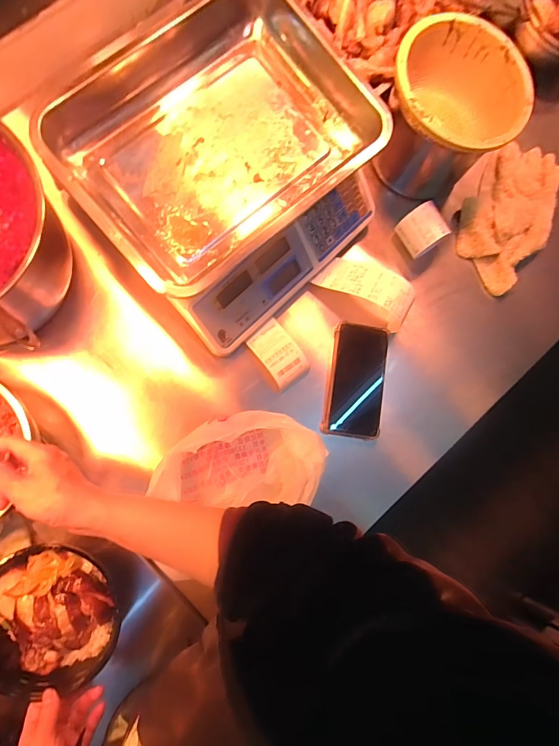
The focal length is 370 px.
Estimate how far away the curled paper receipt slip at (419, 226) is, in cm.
56.2
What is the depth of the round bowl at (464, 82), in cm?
51.8
